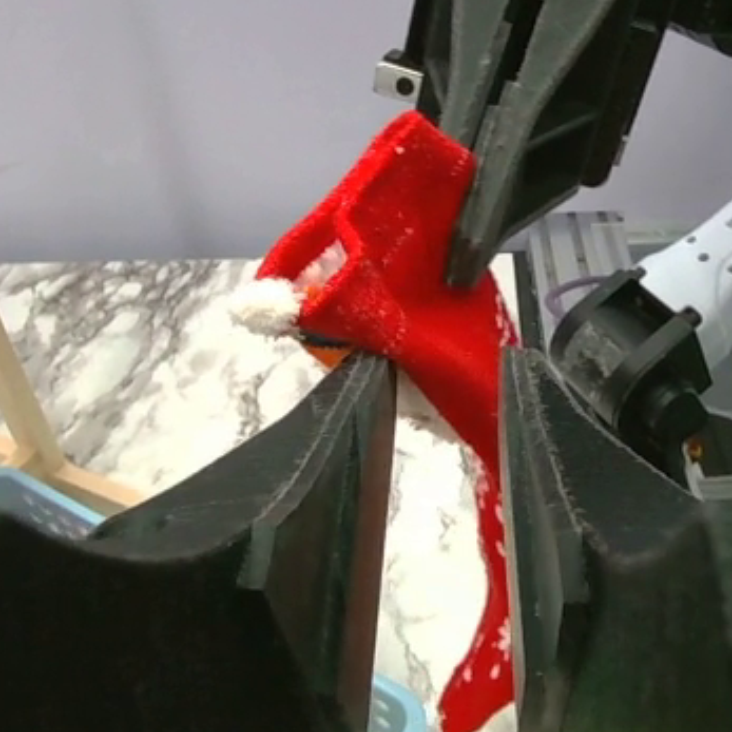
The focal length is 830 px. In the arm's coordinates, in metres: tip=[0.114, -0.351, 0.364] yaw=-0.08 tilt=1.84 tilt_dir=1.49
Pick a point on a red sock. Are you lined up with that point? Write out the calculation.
Red sock: at (389, 304)
Going straight down, the gripper lands: below the image
Offset right in the image ≈ -0.010 m
Offset up in the image ≈ 0.005 m
Image right, in the arm's axes = (cos(yaw), sin(yaw)) = (cos(-0.08), sin(-0.08)) = (0.997, -0.080)
Image up, in the arm's axes = (-sin(yaw), cos(yaw)) = (0.080, 0.997)
Move = offset right × image right + offset up × image up = -0.010 × (0.997, -0.080) + 0.005 × (0.080, 0.997) = (-0.010, 0.006) m
Goal = tip + move = (0.114, -0.351) + (-0.010, 0.006) = (0.104, -0.345) m
Distance to move = √((-0.010)² + 0.006²) = 0.012 m
Lined up (within 0.02 m)? 0.012 < 0.02, so yes
